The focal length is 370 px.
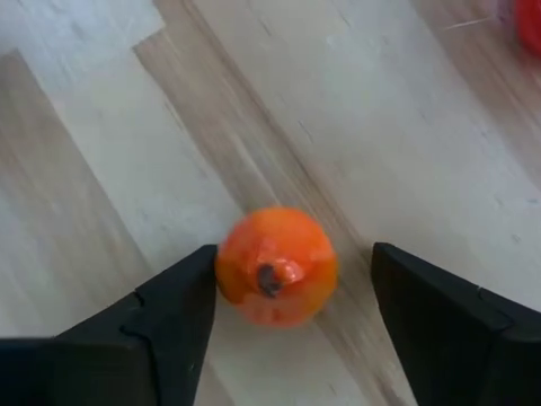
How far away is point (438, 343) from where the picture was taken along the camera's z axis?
0.240 feet

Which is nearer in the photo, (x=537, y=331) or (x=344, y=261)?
(x=537, y=331)

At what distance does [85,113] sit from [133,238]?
0.042m

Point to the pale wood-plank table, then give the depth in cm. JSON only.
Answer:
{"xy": [44, 226], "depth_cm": 11.1}

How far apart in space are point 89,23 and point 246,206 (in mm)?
76

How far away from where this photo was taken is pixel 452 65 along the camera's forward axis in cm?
11.2

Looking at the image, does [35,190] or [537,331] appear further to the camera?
[35,190]

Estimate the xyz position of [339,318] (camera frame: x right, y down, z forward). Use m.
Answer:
(0.020, 0.034, 0.109)

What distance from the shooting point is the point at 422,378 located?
0.263 ft

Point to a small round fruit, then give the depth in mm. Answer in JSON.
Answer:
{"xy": [276, 267], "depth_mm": 83}

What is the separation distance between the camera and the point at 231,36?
113 mm

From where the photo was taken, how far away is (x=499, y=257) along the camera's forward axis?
0.109 metres

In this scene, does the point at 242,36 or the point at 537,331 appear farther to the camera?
the point at 242,36

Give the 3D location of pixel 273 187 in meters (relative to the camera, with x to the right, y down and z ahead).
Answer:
(0.001, -0.005, 0.111)

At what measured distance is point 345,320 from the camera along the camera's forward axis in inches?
4.30

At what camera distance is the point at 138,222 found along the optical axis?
111 millimetres

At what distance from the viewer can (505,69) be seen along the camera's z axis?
4.40 inches

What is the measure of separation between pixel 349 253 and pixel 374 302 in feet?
0.054

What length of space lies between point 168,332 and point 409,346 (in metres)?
0.055
